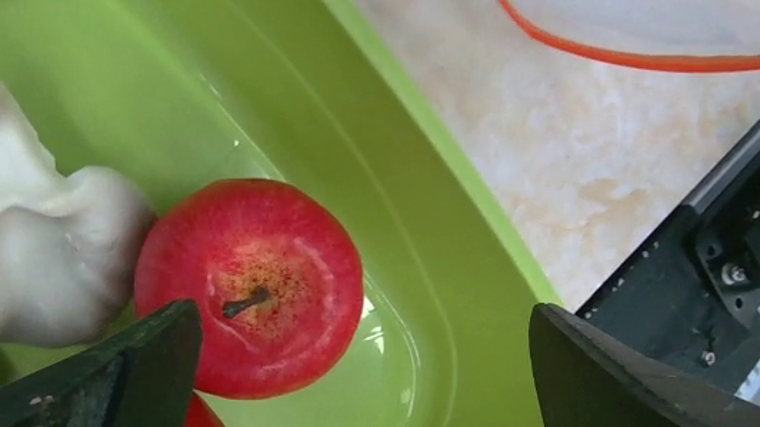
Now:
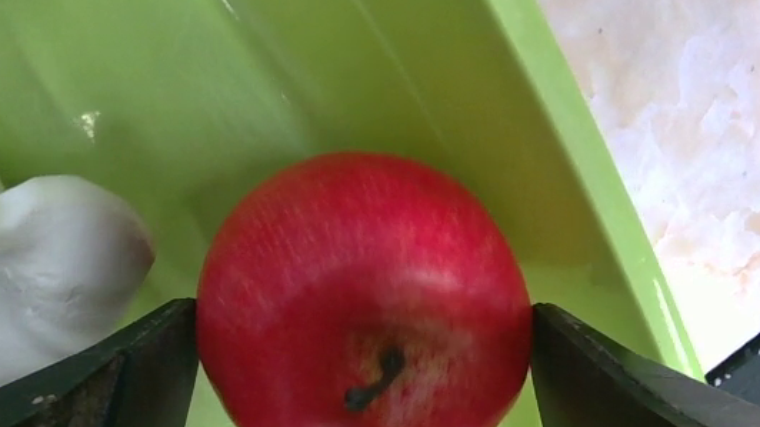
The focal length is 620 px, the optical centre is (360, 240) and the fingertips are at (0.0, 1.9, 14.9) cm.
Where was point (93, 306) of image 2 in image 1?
[121, 258]
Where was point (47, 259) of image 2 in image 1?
[97, 219]
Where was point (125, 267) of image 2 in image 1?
[140, 227]
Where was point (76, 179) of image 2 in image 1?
[111, 170]
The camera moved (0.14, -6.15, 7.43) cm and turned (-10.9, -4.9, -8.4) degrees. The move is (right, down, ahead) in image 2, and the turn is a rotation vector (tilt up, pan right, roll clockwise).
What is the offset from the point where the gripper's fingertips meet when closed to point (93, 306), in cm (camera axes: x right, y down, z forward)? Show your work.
Match in image 1: (121, 258)
Lens distortion: small
Without the rotation = (121, 258) rotated by (10.9, 4.9, 8.4) degrees = (185, 110)
Shift in y = 110 - 306 = -196 px
Pixels from centre = 110 - 240 = -130 px
Depth = (focal length · move down - pixels from centre · move ahead) / shift = (620 · (-6.15) - (-130) · 7.43) / (-196) = (-3813 - (-965.9)) / (-196) = -2847.1 / (-196) = 14.5 cm
Right of the camera = (x - centre x) · depth / focal length = (93 - 360) · 14.5 / 620 = -6.2 cm
Down from the camera = (y - centre y) · depth / focal length = (306 - 240) · 14.5 / 620 = 1.5 cm
From the fingertips = (right, down, depth) - fingertips = (-6.2, 1.5, 14.5) - (0.0, 1.9, 14.9) = (-6.2, -0.4, -0.4) cm
Is that point where the fingertips would close? no
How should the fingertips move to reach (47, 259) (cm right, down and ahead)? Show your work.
Match in image 1: (97, 219)
Lens distortion: small
Without the rotation = (97, 219) rotated by (10.9, 4.9, 8.4) degrees = (165, 67)
Shift in y = 67 - 259 = -192 px
Pixels from centre = 67 - 240 = -173 px
Depth = (focal length · move down - pixels from centre · move ahead) / shift = (620 · (-6.15) - (-173) · 7.43) / (-192) = (-3813 - (-1285.39)) / (-192) = -2527.61 / (-192) = 13.2 cm
Right of the camera = (x - centre x) · depth / focal length = (47 - 360) · 13.2 / 620 = -6.7 cm
Down from the camera = (y - centre y) · depth / focal length = (259 - 240) · 13.2 / 620 = 0.4 cm
From the fingertips = (right, down, depth) - fingertips = (-6.7, 0.4, 13.2) - (0.0, 1.9, 14.9) = (-6.7, -1.5, -1.7) cm
Is that point where the fingertips would close? no
